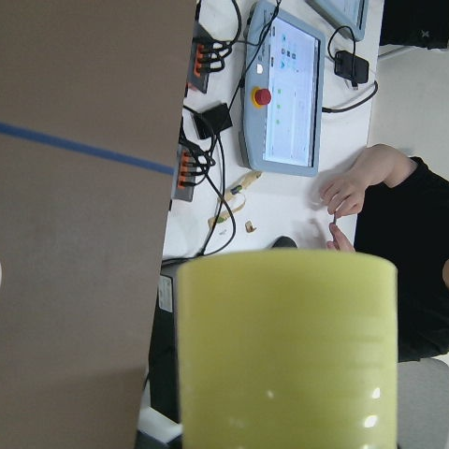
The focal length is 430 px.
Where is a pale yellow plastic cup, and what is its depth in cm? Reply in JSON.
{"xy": [287, 331], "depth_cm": 9.0}
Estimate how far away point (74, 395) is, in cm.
46.8
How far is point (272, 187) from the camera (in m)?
0.850
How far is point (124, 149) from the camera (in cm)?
48.5
